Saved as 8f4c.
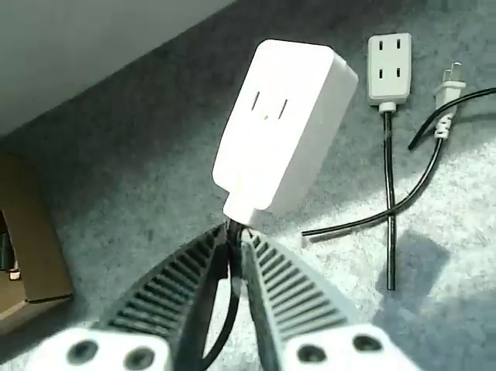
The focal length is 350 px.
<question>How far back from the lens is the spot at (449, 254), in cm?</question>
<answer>23.9 cm</answer>
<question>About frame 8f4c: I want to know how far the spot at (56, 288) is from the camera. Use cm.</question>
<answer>29.7 cm</answer>
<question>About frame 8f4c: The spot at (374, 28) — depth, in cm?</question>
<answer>28.2 cm</answer>
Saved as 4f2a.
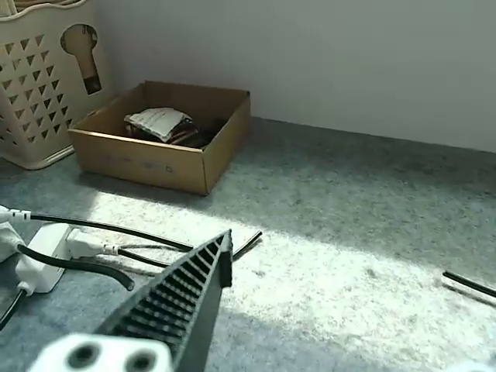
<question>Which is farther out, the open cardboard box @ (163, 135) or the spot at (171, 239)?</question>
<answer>the open cardboard box @ (163, 135)</answer>
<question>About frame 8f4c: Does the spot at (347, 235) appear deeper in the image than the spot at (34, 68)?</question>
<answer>no</answer>
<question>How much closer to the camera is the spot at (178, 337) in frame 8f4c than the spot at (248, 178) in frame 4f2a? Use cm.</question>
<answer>28.7 cm</answer>
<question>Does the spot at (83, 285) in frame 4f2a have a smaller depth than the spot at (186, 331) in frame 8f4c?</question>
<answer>no</answer>
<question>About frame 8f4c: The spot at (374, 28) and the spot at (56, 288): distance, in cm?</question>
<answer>33.9 cm</answer>
